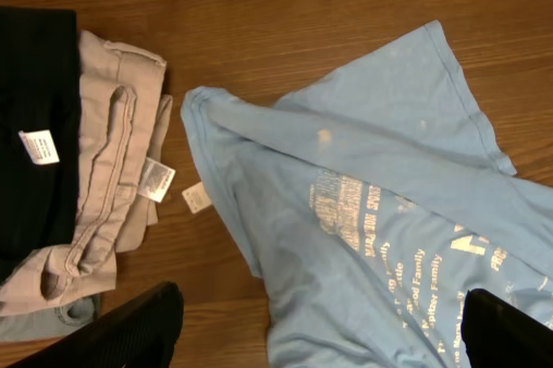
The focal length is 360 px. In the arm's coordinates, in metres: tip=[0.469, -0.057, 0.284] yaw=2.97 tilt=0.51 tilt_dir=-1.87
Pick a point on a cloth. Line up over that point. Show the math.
Cloth: at (66, 272)
Where the gripper would land: (303, 220)
Gap right in the image ≈ -0.199 m
Gap up in the image ≈ -0.040 m
Image right, in the arm's axes = (cos(yaw), sin(yaw)) = (cos(2.97), sin(2.97)) = (-0.985, 0.171)
Image up, in the arm's axes = (-sin(yaw), cos(yaw)) = (-0.171, -0.985)
Move = gap right · image right + gap up · image up = -0.199 · (-0.985, 0.171) + (-0.040) · (-0.171, -0.985) = (0.203, 0.005) m
Target = tip + move = (0.469, -0.057) + (0.203, 0.005) = (0.672, -0.052) m
Distance to move = √(0.203² + 0.005²) = 0.203 m
Lined up already (within 0.02 m)? 0.203 ≥ 0.02, so no
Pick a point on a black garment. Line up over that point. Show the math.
Black garment: at (27, 59)
Where the gripper would land: (303, 220)
Gap right in the image ≈ -0.231 m
Gap up in the image ≈ 0.136 m
Image right, in the arm's axes = (cos(yaw), sin(yaw)) = (cos(2.97), sin(2.97)) = (-0.985, 0.171)
Image up, in the arm's axes = (-sin(yaw), cos(yaw)) = (-0.171, -0.985)
Move = gap right · image right + gap up · image up = -0.231 · (-0.985, 0.171) + 0.136 · (-0.171, -0.985) = (0.204, -0.173) m
Target = tip + move = (0.469, -0.057) + (0.204, -0.173) = (0.673, -0.230) m
Distance to move = √(0.204² + (-0.173)²) = 0.267 m
Lined up already (within 0.02 m)? 0.267 ≥ 0.02, so no
